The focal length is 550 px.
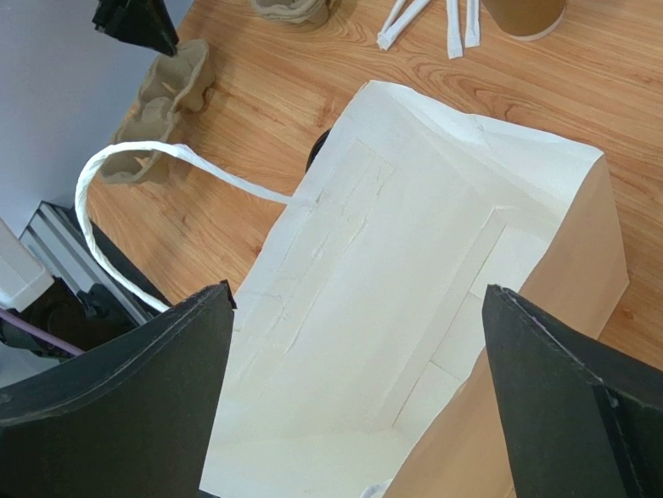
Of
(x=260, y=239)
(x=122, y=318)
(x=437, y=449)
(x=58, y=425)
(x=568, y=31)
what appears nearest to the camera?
(x=58, y=425)

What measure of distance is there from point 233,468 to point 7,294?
1.236 ft

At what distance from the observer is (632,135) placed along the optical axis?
0.439 m

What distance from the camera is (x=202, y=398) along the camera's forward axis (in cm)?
12.4

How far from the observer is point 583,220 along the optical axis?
0.217 metres

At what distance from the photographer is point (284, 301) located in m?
0.293

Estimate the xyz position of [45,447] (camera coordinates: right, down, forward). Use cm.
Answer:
(-3.3, 2.3, 6.4)

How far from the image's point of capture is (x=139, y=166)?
70.9 centimetres

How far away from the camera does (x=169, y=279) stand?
0.681 metres

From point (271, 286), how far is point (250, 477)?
0.317 feet

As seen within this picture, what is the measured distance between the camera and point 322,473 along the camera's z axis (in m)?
0.330

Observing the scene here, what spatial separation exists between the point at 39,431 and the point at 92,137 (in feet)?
2.890

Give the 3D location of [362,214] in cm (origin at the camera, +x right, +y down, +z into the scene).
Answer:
(1.7, -1.9, 30.2)

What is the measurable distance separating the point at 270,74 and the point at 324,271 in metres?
0.435

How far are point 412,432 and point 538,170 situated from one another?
1.000 ft

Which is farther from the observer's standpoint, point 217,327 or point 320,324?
point 320,324

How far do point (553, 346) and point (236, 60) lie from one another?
2.246 feet

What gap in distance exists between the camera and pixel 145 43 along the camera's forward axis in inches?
27.02

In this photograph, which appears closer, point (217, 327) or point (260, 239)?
point (217, 327)

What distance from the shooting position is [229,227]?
0.648 metres

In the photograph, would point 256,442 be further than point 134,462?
Yes

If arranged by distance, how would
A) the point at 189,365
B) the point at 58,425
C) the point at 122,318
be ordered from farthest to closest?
the point at 122,318 > the point at 189,365 > the point at 58,425

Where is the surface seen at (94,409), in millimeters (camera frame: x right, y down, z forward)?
(-32, 22, 76)
